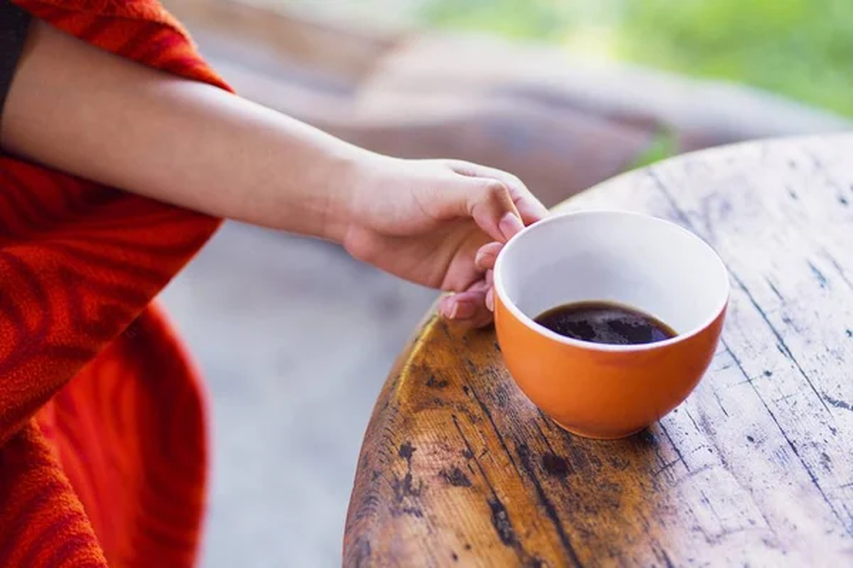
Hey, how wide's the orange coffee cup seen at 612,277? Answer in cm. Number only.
10.5
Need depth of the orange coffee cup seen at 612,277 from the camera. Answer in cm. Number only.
72.5
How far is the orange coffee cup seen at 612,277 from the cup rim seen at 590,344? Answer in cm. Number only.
8.7
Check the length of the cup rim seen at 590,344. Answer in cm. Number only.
10.4
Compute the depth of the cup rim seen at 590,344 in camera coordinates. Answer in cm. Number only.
64.5
